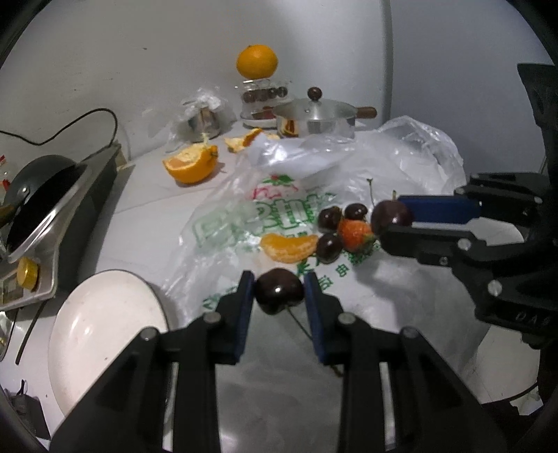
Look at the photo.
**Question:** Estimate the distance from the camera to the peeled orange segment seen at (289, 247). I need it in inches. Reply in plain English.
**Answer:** I'd estimate 7.7in.

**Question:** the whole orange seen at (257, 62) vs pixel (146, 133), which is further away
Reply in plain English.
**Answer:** Pixel (146, 133) is the farther one.

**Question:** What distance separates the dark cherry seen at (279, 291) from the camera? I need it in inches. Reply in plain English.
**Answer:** 4.3in.

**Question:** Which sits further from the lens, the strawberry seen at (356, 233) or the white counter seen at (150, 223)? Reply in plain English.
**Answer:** The white counter, by depth.

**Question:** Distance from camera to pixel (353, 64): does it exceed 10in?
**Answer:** yes

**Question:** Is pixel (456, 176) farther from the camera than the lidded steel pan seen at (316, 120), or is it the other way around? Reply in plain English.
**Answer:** I think the lidded steel pan seen at (316, 120).

